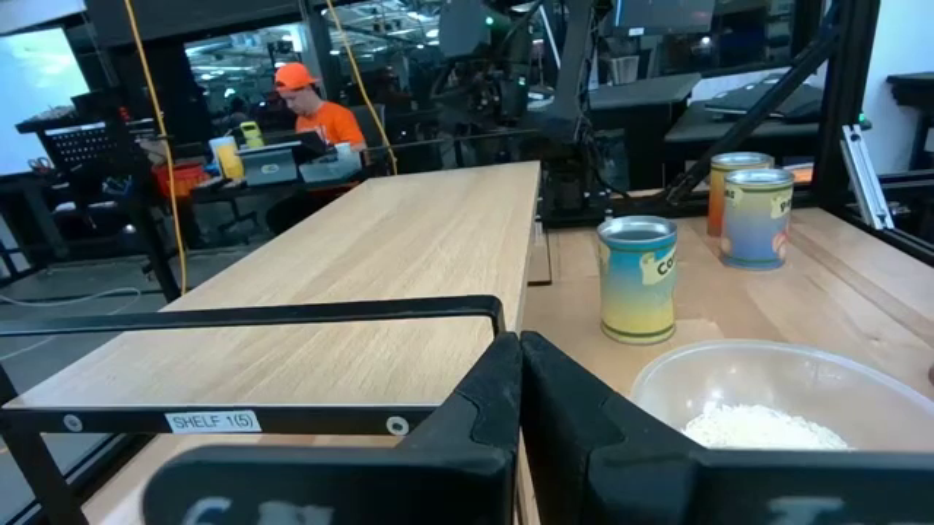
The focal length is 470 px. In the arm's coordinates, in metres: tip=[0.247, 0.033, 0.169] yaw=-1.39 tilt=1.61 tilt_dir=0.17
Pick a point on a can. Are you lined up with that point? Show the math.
Can: pixel (637, 238)
Where the gripper would land if lowered straight down: (525, 465)
Offset right in the image ≈ 0.124 m
Offset up in the image ≈ 0.289 m
Image right, in the arm's axes = (cos(yaw), sin(yaw)) = (cos(-1.39), sin(-1.39)) = (0.180, -0.984)
Image up, in the arm's axes = (-sin(yaw), cos(yaw)) = (0.984, 0.180)
Move = offset right × image right + offset up × image up = 0.124 × (0.180, -0.984) + 0.289 × (0.984, 0.180) = (0.307, -0.070) m
Target = tip + move = (0.247, 0.033) + (0.307, -0.070) = (0.554, -0.037) m
Distance to move = √(0.307² + (-0.070)²) = 0.315 m
Lined up (within 0.02 m)? 0.315 ≥ 0.02, so no
